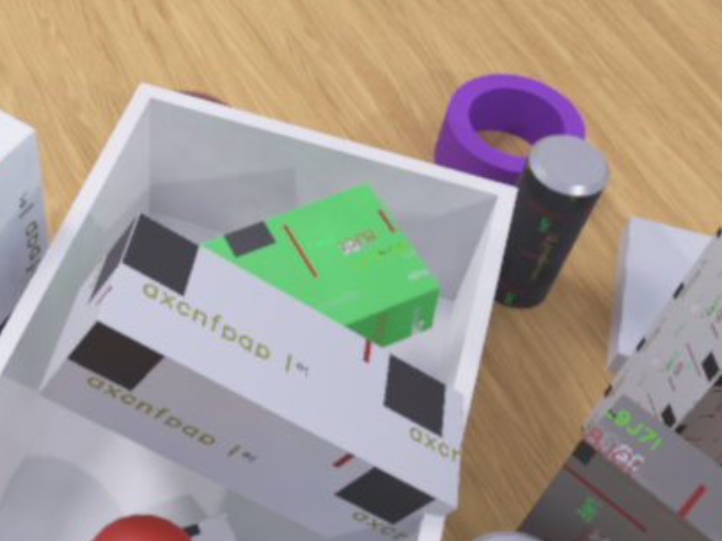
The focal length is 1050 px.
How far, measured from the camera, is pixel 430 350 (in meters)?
0.754

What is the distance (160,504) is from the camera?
646 mm

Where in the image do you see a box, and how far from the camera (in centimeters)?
(648, 533), 53.3 centimeters

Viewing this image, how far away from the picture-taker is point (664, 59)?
3.280 ft

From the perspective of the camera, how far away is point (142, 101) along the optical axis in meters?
0.694

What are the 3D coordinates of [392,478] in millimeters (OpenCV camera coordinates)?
(16, 104, 527)

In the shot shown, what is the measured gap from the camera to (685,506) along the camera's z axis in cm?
51.3

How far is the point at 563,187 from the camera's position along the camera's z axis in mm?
690

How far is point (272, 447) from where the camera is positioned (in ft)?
1.710

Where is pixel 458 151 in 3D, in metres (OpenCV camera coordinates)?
(0.074, -0.091, 0.829)

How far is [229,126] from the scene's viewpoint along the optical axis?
70.3cm
